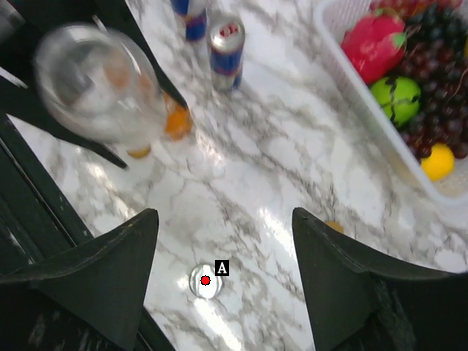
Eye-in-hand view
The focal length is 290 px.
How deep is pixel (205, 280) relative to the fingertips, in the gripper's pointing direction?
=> 8.8 centimeters
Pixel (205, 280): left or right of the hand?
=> left
